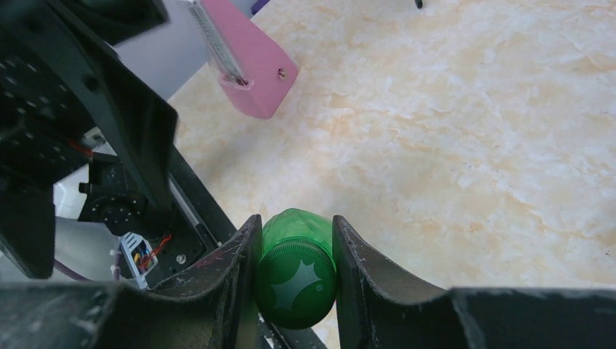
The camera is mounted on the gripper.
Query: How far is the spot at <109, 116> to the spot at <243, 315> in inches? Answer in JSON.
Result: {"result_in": 6}
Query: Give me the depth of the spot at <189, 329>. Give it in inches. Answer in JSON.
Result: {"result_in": 2}
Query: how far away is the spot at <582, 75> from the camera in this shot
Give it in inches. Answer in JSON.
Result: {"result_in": 14}
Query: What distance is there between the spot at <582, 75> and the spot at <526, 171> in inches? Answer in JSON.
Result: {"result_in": 6}
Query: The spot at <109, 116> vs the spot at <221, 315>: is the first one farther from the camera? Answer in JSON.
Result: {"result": true}
